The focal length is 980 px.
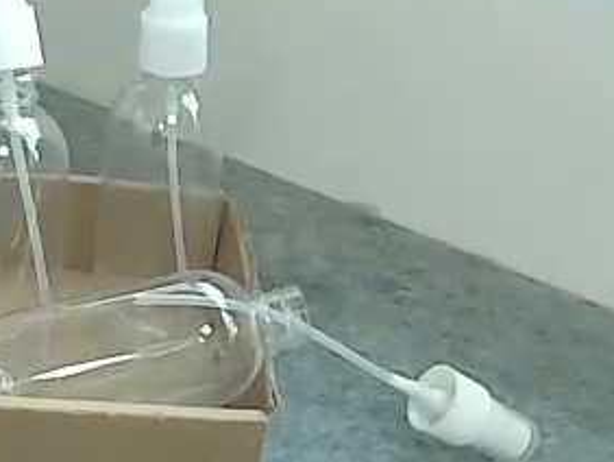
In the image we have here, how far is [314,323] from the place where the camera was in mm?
396

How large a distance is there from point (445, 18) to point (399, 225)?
0.329ft

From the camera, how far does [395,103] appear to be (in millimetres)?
481

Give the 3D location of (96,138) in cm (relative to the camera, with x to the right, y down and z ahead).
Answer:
(-11.4, -5.1, 53.3)

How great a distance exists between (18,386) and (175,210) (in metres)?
0.094

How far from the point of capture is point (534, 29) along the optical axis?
17.27 inches

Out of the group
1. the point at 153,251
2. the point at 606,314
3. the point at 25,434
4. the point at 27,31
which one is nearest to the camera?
the point at 25,434

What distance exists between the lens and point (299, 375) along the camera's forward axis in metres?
0.359

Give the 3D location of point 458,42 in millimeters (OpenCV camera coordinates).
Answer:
(66, -83, 457)

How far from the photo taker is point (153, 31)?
315 mm

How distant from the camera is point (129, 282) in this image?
37.4cm

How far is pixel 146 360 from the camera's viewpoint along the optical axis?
28.4cm

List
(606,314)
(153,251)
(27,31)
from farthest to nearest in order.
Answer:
1. (606,314)
2. (153,251)
3. (27,31)

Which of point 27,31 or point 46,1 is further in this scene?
point 46,1

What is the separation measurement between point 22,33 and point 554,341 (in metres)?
0.253

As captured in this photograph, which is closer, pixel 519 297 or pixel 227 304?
pixel 227 304

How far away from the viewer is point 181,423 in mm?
257

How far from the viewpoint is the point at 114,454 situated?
10.18 inches

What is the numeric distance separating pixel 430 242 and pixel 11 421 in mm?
274

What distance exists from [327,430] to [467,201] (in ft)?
0.585

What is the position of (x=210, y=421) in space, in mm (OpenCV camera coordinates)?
(-26, 51, 258)

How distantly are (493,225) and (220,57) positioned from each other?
0.167 metres
